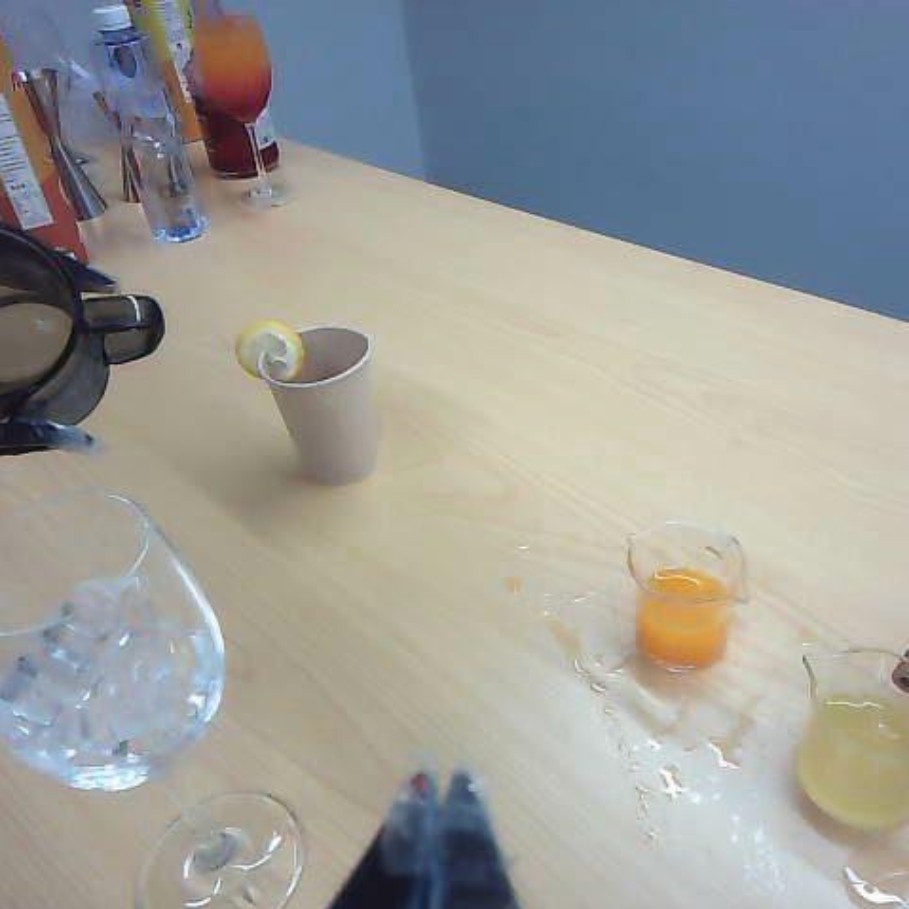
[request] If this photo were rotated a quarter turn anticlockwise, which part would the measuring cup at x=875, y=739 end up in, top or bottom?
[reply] Top
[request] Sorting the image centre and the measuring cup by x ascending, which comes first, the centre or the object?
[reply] The centre
